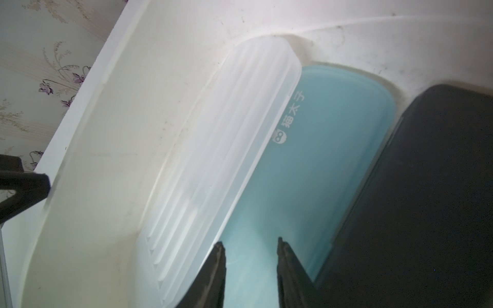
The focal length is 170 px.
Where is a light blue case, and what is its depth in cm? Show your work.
Pixel: (293, 204)
Endpoints: (254, 172), (343, 215)
Apparent size = √((343 - 254)² + (215 - 172)²) = 99 px
Physical size ≈ 6.5 cm
Distance from the camera = focal length · physical size / apparent size = 170 · 6.5 / 99 = 11.2 cm
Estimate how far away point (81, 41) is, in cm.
32.8
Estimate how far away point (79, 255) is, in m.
0.147
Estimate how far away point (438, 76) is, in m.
0.099
